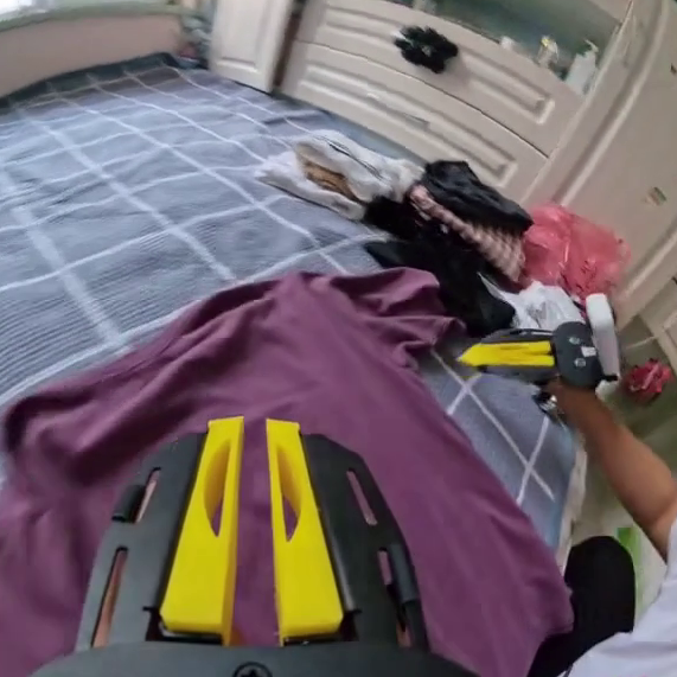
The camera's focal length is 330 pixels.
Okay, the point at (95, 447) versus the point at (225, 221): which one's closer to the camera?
the point at (95, 447)
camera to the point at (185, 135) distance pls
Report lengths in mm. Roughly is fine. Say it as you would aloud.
seven hundred fifty-six millimetres
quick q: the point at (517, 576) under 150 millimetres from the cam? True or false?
false
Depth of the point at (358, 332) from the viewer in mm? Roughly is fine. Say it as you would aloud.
four hundred fifty-two millimetres
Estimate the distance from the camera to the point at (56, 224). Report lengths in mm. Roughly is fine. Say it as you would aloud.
four hundred two millimetres
